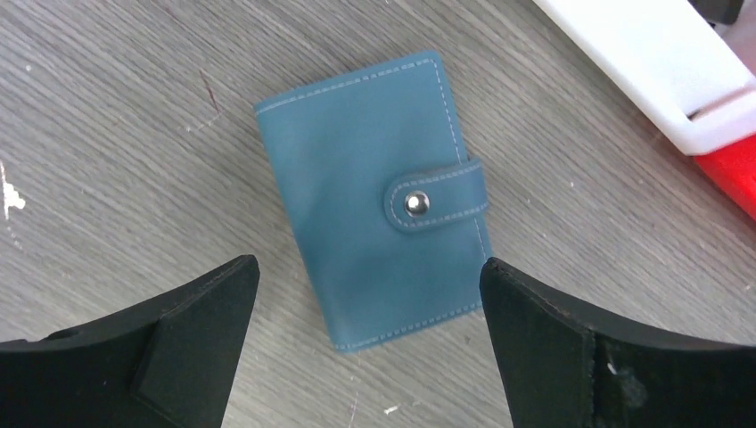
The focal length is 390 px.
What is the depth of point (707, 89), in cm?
13.0
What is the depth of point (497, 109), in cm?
16.6
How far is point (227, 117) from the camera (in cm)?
15.9
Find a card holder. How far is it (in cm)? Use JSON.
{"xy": [374, 201], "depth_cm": 14.6}
